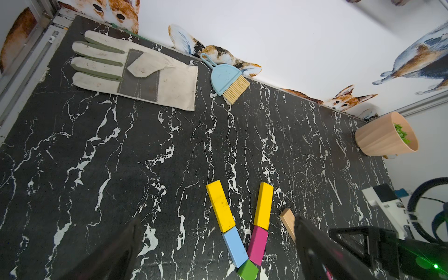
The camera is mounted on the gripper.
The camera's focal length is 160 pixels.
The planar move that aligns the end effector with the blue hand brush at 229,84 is 2.9 centimeters right and 1.2 centimeters up.
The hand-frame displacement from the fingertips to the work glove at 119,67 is 21.3 centimeters left, 6.0 centimeters up and 29.9 centimeters forward.
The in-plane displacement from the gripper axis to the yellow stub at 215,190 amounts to 0.8 centimeters left and 14.9 centimeters down.
